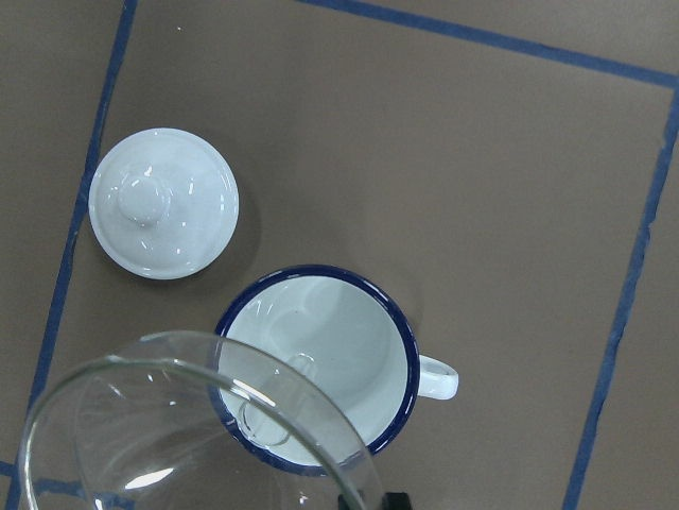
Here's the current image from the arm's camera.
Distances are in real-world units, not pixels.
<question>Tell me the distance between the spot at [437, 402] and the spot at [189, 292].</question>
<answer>approximately 19.8 cm</answer>
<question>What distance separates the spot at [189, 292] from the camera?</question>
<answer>approximately 36.6 cm</answer>
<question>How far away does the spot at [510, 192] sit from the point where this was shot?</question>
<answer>approximately 34.8 cm</answer>
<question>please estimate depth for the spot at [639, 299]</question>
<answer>approximately 34.4 cm</answer>
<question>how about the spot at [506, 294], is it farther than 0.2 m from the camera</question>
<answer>yes</answer>
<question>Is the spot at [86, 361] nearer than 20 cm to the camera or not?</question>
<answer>no</answer>
